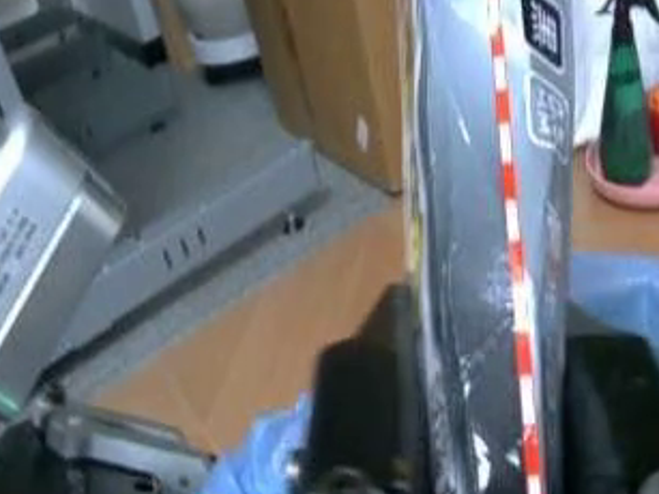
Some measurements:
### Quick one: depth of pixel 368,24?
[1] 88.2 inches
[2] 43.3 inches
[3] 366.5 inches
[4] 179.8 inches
[2]

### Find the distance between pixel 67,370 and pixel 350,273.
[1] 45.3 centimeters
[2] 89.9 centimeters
[1]

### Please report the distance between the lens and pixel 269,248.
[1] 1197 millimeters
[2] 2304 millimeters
[1]

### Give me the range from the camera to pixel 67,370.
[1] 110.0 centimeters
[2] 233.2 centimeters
[1]

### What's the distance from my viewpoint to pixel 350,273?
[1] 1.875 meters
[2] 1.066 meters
[2]

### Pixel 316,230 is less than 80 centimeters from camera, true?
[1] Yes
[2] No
[2]

